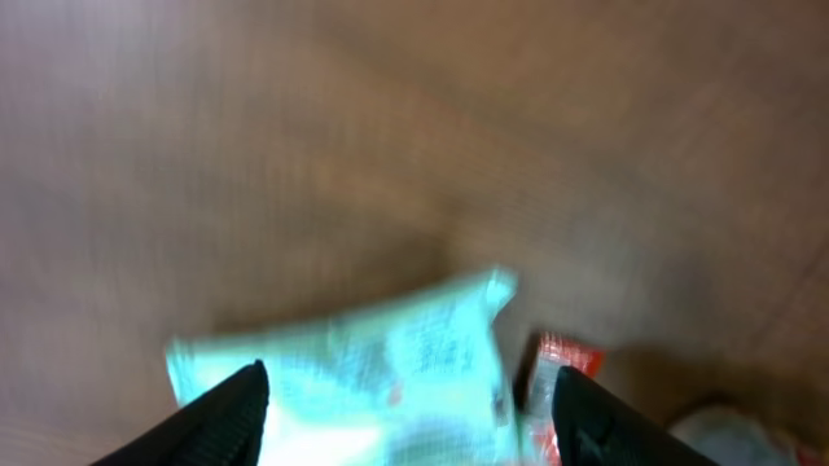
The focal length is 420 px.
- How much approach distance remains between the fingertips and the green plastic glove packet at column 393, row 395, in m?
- Ignoring sideways offset, the green plastic glove packet at column 393, row 395 is ahead of the fingertips along the approach axis by 0.058 metres.
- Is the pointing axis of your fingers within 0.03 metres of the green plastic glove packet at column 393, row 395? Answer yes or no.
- no
